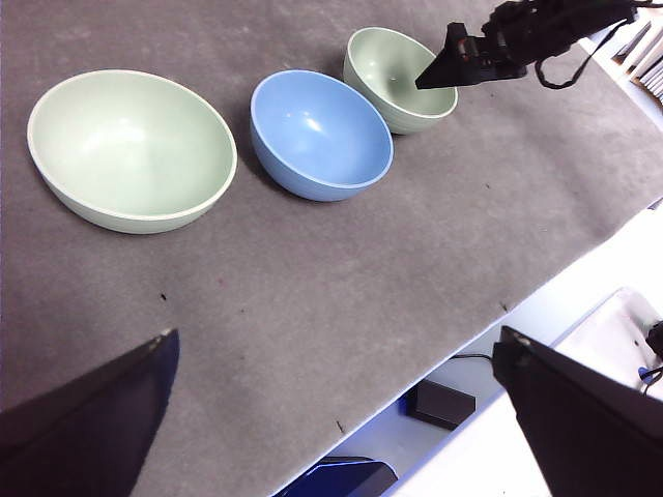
The camera sees the spot at [109, 312] at a depth of 32.2 cm.
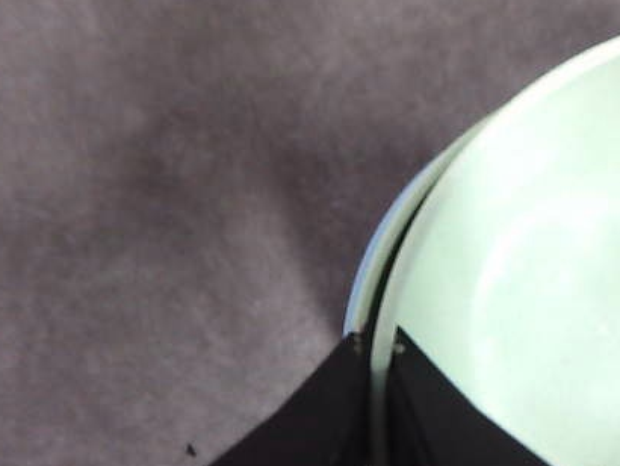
The camera sees the spot at [617, 112] at a depth of 14.0 cm.
